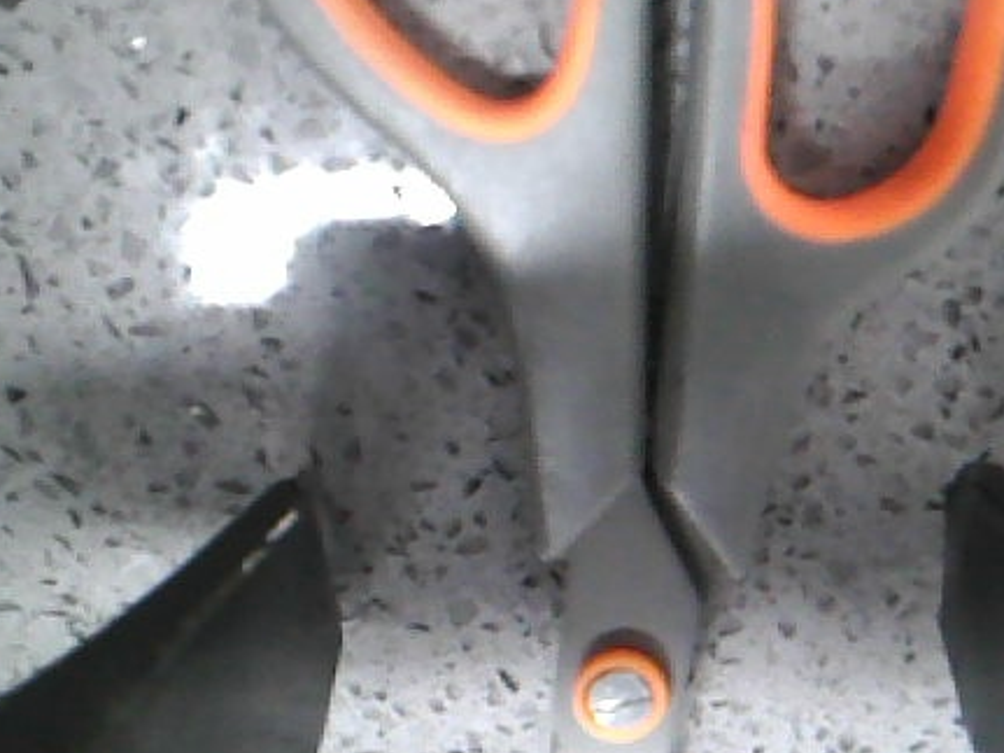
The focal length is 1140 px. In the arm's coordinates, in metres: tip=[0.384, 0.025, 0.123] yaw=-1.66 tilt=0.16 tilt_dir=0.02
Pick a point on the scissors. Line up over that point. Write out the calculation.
Scissors: pixel (672, 285)
Going straight down, the gripper lands at: (649, 537)
Gap right in the picture: about 0.004 m
Gap up in the picture: about 0.027 m
Picture right, in the arm's axes = (cos(yaw), sin(yaw)) = (cos(-1.66), sin(-1.66)) = (-0.089, -0.996)
Picture up, in the arm's axes = (-sin(yaw), cos(yaw)) = (0.996, -0.089)
Move = gap right * picture right + gap up * picture up = 0.004 * (-0.089, -0.996) + 0.027 * (0.996, -0.089) = (0.027, -0.006) m
Goal = tip + move = (0.384, 0.025) + (0.027, -0.006) = (0.411, 0.019) m
Length of the move = sqrt(0.027^2 + (-0.006)^2) = 0.028 m
Lined up before the move (within 0.02 m)? 0.028 >= 0.02, so no
